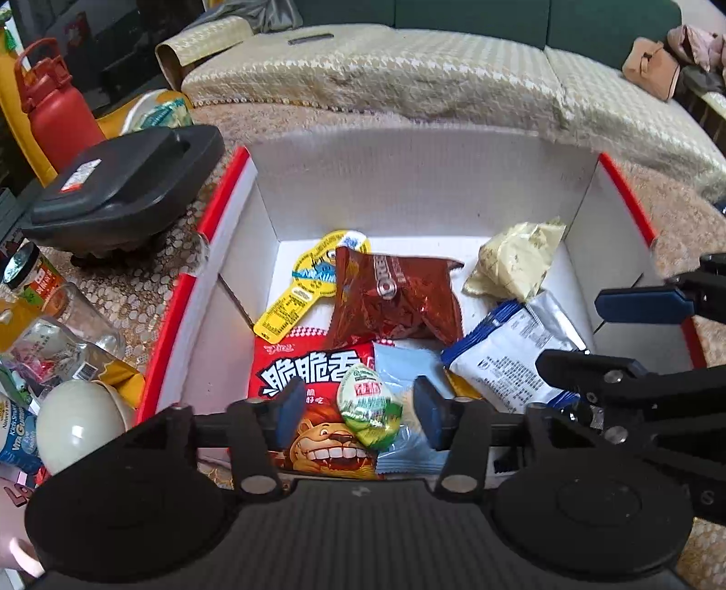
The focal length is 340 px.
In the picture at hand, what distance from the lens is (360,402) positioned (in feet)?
0.585

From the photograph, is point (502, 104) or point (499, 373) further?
point (502, 104)

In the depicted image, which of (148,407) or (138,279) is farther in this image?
(138,279)

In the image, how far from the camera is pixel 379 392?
0.601 ft

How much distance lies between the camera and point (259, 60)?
2.949 feet

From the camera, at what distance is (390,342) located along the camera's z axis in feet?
0.713

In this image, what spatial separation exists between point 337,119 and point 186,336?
0.408 meters

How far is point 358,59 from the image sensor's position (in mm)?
802

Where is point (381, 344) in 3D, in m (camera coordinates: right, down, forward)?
(0.012, 0.031, 0.215)

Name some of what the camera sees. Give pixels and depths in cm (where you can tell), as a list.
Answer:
- yellow tag-shaped snack (309, 284): 26.1 cm
- red bottle (57, 112)
- green egg-shaped snack (370, 407): 17.8 cm
- brown Oreo pouch (393, 295): 20.7 cm
- red lion packet (318, 409): 18.8 cm
- black case (121, 185): 23.7 cm

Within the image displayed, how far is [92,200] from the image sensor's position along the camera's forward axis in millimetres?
231

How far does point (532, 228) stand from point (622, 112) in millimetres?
809

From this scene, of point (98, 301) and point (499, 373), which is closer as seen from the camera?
point (499, 373)

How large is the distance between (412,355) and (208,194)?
314 millimetres

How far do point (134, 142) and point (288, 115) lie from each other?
0.849 feet

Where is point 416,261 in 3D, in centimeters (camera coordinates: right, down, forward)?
(3.6, -2.3, 22.7)

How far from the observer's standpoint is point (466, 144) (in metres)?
0.219

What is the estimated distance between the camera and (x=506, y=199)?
0.834 ft
